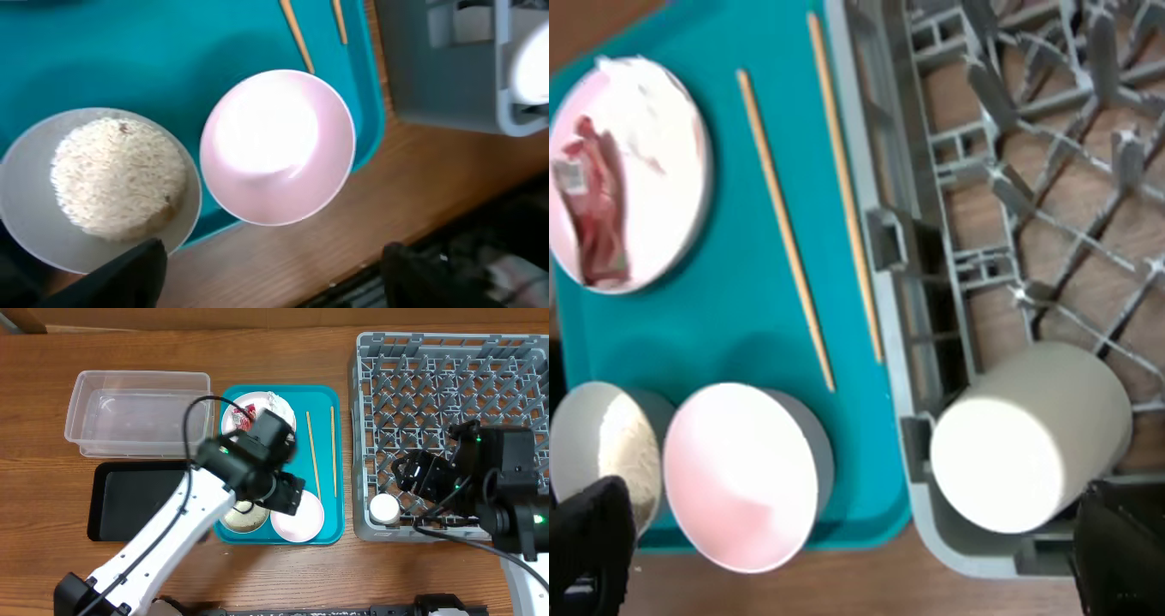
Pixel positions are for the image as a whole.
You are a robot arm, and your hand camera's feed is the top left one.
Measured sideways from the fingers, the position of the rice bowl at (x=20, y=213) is 6.5 inches to the left.
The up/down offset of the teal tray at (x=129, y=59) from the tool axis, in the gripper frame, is 1.8 inches up.
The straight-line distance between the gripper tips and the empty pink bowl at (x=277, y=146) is 6.3 inches.
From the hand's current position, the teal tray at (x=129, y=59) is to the left.
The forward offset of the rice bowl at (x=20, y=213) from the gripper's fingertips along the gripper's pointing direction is 2.8 inches.
